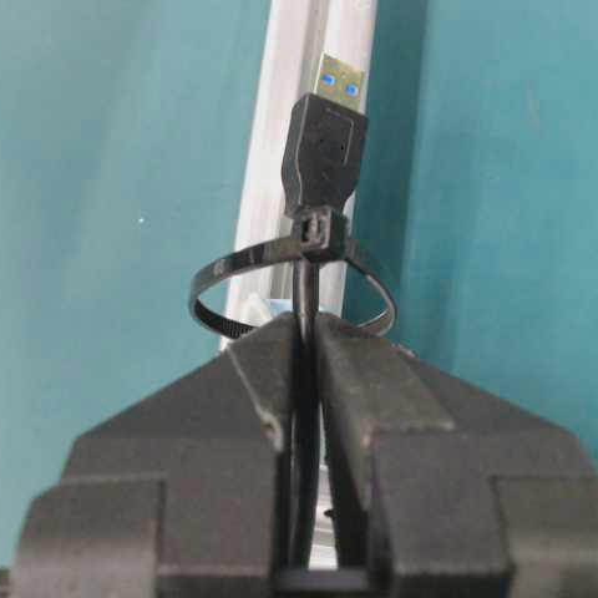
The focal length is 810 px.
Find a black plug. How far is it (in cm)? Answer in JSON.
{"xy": [324, 142], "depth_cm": 14.7}
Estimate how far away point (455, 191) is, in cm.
25.2
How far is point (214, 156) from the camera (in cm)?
24.8
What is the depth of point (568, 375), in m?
0.239
